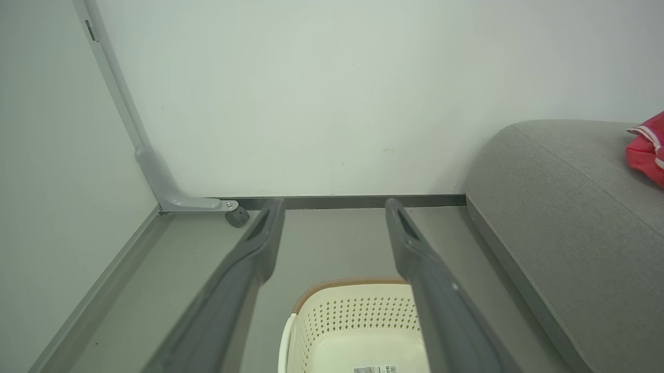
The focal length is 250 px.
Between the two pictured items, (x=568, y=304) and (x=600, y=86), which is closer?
(x=568, y=304)

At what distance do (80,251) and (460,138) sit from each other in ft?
2.997

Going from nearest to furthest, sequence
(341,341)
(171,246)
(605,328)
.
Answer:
(605,328), (341,341), (171,246)

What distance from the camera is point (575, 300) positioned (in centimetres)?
40.9

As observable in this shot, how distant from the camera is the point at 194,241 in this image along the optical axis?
70.0 cm

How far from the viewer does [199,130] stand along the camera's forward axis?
2.088ft

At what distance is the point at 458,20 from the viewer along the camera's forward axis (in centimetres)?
51.7

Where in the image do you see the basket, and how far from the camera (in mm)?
[363,316], 508 mm

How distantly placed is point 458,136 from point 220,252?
72.0cm

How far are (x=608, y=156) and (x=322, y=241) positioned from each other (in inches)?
25.07

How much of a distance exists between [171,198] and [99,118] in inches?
10.24

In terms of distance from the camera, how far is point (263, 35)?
518 millimetres

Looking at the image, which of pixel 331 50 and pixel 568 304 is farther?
pixel 331 50

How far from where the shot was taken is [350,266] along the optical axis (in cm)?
65.9

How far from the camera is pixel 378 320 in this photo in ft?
1.700

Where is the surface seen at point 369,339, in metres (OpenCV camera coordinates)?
(0.072, 0.292, 0.522)

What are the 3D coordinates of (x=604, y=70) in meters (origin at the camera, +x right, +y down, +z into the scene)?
(0.672, -0.323, 0.587)

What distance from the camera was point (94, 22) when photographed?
465 mm
